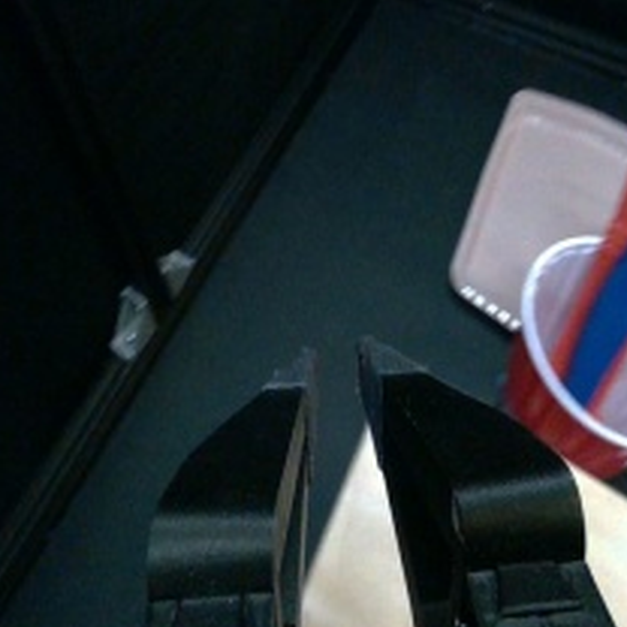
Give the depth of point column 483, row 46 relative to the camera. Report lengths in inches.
About 19.6 inches

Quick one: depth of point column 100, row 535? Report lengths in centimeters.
About 32.0 centimeters

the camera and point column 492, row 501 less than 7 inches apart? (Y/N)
Y

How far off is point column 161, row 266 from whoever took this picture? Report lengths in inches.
About 14.5 inches

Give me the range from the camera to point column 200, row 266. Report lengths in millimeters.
About 390 millimeters

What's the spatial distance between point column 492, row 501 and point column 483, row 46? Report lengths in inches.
About 20.2 inches

